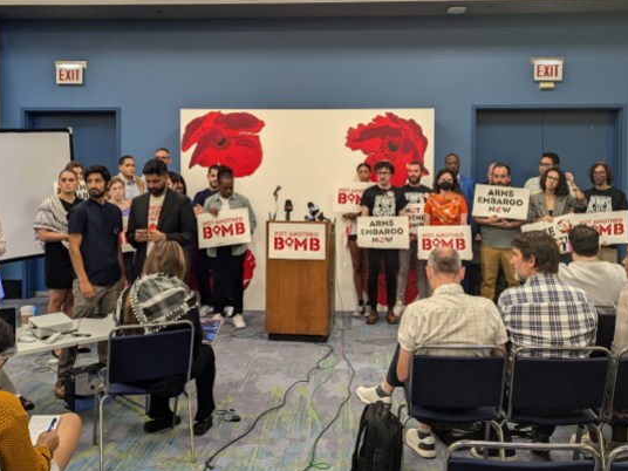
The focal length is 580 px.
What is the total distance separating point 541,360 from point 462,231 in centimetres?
312

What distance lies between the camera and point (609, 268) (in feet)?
12.2

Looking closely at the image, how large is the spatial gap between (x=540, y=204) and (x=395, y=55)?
8.85ft

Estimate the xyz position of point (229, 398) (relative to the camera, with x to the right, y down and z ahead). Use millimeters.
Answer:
(-633, 1214, 4377)

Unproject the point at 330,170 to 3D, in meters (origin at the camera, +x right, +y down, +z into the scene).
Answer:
(0.21, -0.81, 7.09)

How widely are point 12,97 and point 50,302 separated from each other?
166 inches

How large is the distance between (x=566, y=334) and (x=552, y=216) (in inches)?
141

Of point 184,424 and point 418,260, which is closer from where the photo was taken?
point 184,424

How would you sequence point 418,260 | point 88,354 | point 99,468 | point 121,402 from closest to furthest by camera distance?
1. point 99,468
2. point 121,402
3. point 88,354
4. point 418,260

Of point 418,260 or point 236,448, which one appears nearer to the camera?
point 236,448

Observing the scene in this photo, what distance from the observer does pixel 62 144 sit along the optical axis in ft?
19.8

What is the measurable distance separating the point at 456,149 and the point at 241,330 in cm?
363

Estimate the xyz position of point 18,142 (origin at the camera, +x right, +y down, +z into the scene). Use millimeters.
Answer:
(-2944, -931, 5711)

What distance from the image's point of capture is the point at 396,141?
23.1 ft

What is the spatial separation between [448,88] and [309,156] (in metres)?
2.06

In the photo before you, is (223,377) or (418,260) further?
(418,260)

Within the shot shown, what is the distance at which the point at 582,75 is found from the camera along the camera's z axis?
733cm

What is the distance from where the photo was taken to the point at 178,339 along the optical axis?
11.0 feet

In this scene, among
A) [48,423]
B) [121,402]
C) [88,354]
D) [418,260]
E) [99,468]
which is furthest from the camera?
[418,260]

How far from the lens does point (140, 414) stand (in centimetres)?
413

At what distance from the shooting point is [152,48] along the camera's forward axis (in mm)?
7608

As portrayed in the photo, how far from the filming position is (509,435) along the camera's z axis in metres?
3.40

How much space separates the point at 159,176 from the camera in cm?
510
